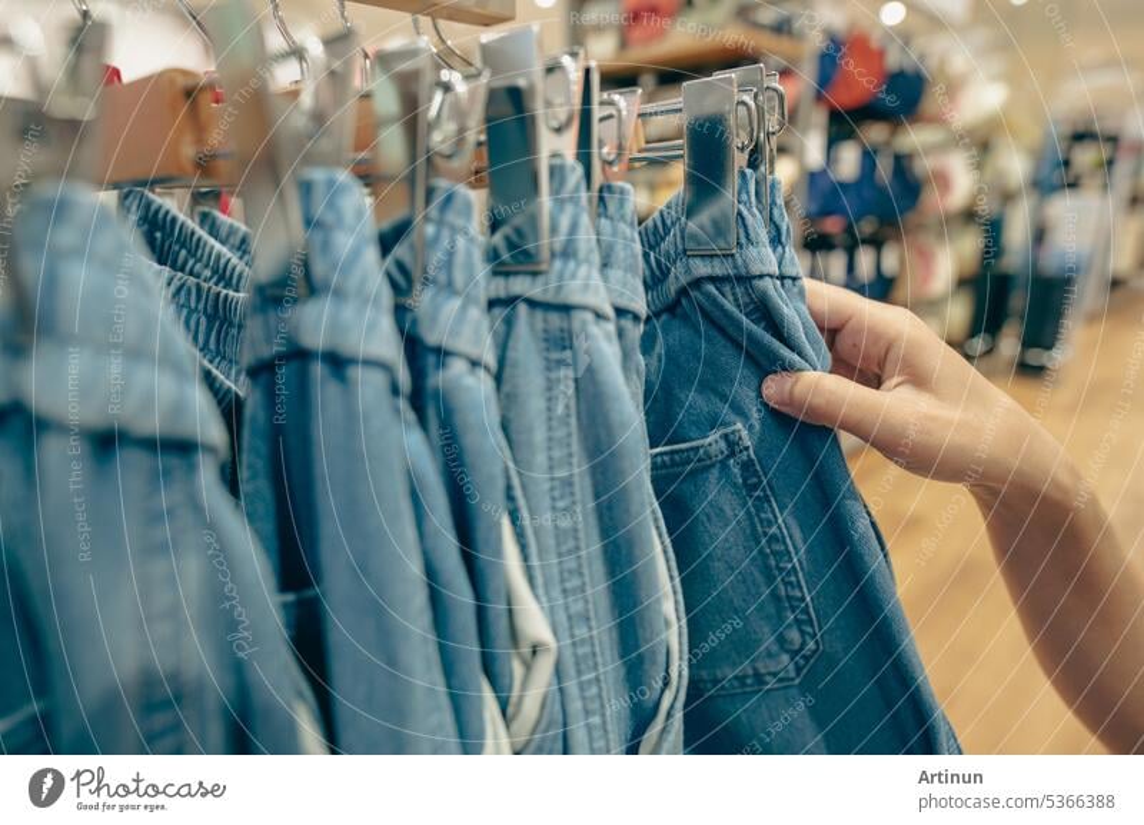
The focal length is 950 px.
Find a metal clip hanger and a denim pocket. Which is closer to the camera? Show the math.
Metal clip hanger: at (421, 137), depth ~ 33.0 cm
Denim pocket: at (735, 566), depth ~ 42.6 cm
Depths: 33.0 < 42.6
Closer to the camera: metal clip hanger
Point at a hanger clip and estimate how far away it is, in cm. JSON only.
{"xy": [711, 163], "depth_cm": 39.3}
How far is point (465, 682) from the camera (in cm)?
34.4
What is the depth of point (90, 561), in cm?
30.6
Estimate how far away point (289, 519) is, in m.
0.343
